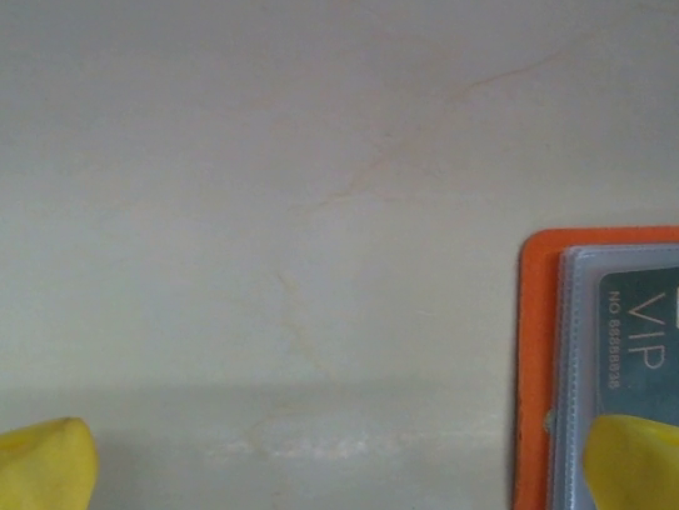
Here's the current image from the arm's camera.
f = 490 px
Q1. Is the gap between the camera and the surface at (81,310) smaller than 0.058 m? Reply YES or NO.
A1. NO.

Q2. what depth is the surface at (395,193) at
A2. 0.120 m.

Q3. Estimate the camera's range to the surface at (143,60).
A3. 0.106 m.

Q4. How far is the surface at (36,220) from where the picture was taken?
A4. 0.106 m.

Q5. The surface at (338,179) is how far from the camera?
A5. 0.117 m.

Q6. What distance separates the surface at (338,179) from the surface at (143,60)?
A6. 0.050 m.

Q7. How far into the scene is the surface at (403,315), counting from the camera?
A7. 0.124 m.

